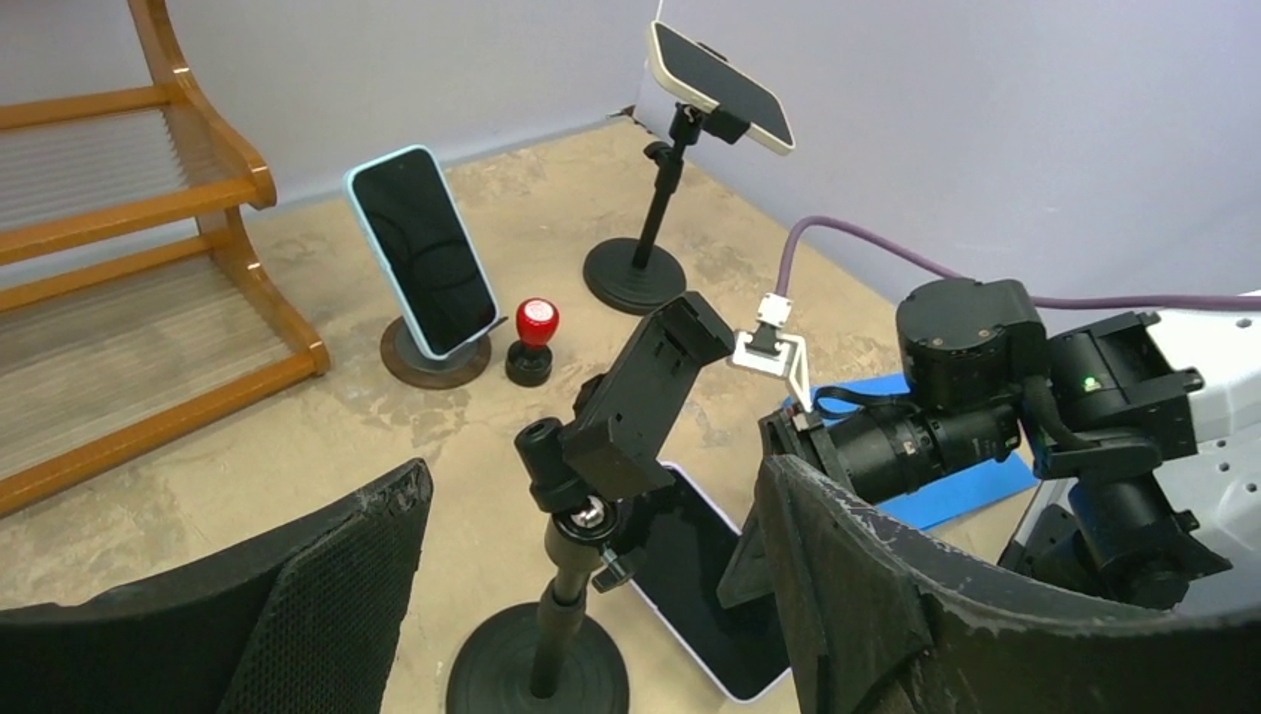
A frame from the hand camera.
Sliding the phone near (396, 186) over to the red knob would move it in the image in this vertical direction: down.
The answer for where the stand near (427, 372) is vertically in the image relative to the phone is down.
